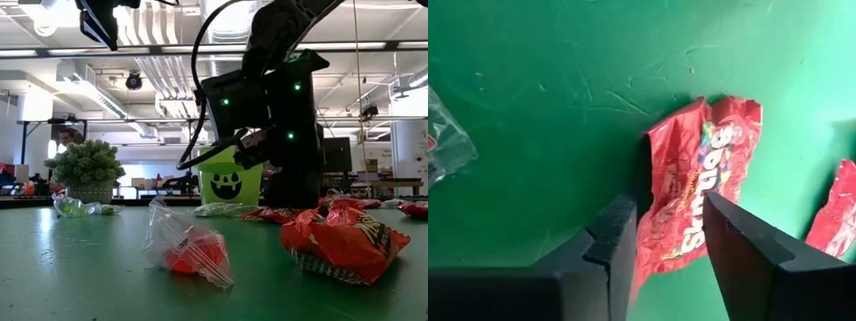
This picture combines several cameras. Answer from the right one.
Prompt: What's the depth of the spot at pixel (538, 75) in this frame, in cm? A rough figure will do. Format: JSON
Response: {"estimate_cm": 7}

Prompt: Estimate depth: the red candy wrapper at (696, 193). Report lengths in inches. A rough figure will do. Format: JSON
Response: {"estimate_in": 4}

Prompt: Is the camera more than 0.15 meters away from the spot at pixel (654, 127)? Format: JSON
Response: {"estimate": false}

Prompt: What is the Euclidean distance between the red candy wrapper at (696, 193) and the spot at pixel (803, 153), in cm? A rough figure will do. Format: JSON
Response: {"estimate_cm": 11}

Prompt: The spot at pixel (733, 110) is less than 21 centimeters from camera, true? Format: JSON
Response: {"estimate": true}

